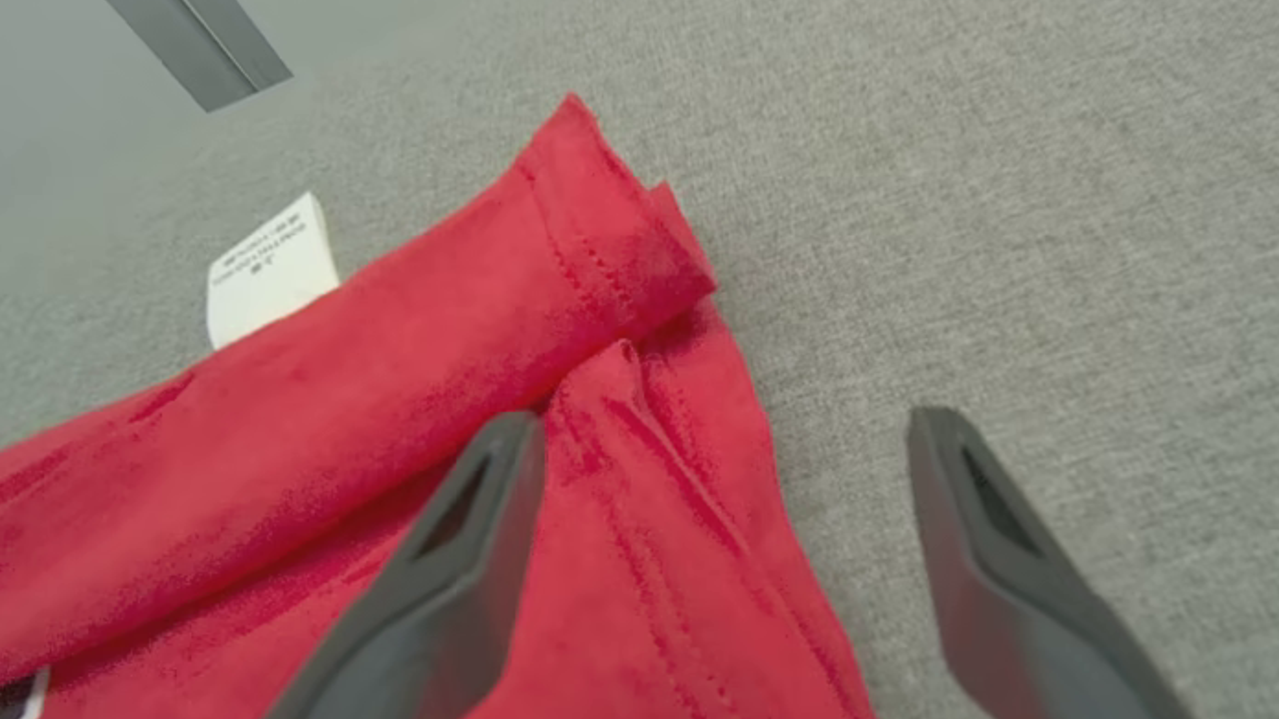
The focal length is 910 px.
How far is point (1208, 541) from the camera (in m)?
0.120
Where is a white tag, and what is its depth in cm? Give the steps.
Location: (271, 273)
Endpoints: (206, 308), (326, 236)
Apparent span = sqrt((326 - 206)**2 + (308 - 236)**2) = 140 px
Real span ~ 2.8 cm
Depth = focal length * real span / apparent span = 910 * 2.8 / 140 = 18.2 cm
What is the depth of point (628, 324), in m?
0.150
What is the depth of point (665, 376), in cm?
15.2
